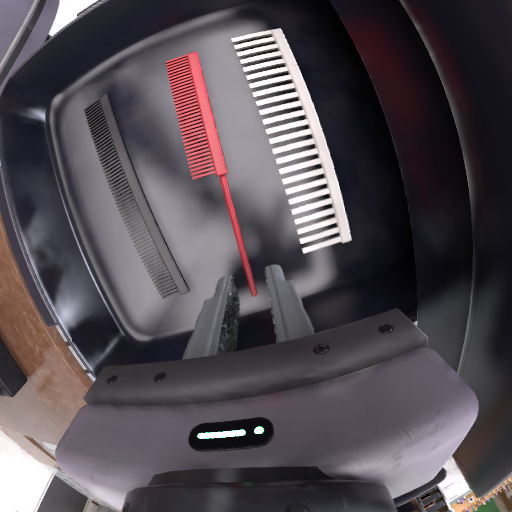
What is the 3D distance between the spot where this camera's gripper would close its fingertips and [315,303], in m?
0.06

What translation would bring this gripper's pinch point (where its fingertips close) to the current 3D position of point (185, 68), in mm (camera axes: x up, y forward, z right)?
(170, -39, -53)

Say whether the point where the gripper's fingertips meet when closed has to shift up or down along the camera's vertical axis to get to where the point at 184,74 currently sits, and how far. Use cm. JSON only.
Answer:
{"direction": "up", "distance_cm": 16.4}

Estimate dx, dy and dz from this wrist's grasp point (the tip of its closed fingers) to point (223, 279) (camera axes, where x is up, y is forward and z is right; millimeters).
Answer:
(5, -11, -20)

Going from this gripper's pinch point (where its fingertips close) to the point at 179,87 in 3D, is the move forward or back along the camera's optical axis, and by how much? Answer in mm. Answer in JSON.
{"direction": "back", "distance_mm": 32}

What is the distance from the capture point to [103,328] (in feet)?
0.61

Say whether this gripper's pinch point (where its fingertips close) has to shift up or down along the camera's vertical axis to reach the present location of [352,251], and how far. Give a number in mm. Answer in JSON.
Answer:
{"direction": "up", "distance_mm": 26}

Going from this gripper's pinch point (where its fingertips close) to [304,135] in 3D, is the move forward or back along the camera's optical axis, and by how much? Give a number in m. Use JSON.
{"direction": "back", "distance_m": 0.020}

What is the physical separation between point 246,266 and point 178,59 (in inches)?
7.13

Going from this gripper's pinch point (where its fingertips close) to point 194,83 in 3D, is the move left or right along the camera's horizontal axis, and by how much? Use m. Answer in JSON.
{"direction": "left", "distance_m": 0.044}

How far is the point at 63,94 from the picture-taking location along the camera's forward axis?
0.14 m

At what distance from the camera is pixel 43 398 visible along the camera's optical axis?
1114mm

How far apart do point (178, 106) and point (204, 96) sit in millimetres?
21

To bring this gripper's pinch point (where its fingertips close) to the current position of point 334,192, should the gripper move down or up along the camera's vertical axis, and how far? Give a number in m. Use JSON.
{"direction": "up", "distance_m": 0.071}

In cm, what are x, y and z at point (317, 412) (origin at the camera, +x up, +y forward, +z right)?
(-3.3, 4.3, 1.3)

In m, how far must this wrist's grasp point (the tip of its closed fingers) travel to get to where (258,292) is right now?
0.02

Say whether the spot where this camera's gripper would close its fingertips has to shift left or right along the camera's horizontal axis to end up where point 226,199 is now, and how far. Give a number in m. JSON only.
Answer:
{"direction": "left", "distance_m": 0.019}

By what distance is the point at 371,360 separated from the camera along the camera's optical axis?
2.11 inches

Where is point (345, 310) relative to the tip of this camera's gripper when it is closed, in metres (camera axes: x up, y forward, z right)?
(-0.019, -0.011, 0.071)
